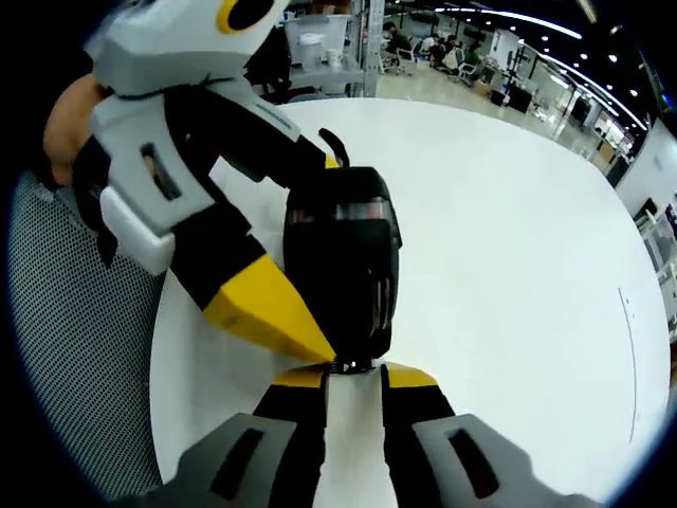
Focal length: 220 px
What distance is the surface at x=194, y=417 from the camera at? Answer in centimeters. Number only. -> 9.9
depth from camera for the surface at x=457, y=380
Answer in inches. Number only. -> 4.7
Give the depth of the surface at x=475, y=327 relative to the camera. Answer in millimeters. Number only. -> 138
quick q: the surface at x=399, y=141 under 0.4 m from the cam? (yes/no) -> Yes.
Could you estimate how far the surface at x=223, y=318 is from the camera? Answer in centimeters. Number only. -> 5.9
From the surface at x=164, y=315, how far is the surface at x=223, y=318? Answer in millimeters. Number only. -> 143
